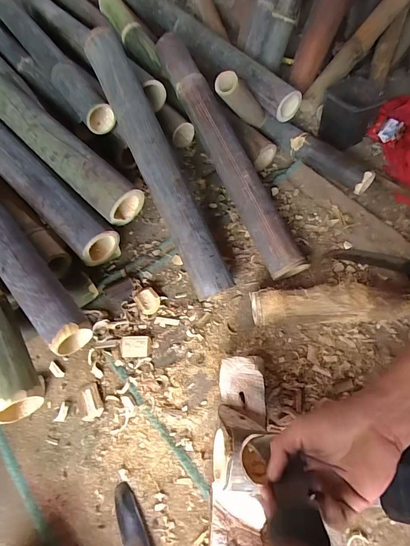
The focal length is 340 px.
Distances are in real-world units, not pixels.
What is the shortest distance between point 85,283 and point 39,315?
0.14m

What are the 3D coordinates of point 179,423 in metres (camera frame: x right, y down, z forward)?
(-0.040, 0.234, 0.523)

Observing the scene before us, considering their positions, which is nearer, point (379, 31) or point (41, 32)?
point (41, 32)

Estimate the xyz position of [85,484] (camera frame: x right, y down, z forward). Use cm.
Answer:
(-17.2, 30.3, 48.3)

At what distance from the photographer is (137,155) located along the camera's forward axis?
625mm

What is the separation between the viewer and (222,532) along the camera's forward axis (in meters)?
0.42

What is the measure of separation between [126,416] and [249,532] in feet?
0.76

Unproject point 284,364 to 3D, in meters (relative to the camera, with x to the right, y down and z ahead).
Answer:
(0.136, 0.156, 0.576)

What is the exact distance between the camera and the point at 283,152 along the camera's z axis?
849mm

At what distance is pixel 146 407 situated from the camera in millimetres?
535

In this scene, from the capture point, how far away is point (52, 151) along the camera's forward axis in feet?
2.03

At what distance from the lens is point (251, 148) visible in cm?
75.4

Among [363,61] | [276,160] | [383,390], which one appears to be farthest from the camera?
[363,61]

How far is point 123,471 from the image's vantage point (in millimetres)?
492

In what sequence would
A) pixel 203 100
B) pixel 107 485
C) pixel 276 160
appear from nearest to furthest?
1. pixel 107 485
2. pixel 203 100
3. pixel 276 160

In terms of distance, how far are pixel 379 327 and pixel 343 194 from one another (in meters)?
0.33

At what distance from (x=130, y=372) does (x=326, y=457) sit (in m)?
0.33

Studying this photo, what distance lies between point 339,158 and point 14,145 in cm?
68.0

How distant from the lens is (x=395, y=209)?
2.484ft

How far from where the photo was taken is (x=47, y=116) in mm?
647

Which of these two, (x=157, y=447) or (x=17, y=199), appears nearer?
(x=157, y=447)

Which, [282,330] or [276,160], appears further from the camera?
[276,160]

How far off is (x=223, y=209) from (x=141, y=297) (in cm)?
28.4
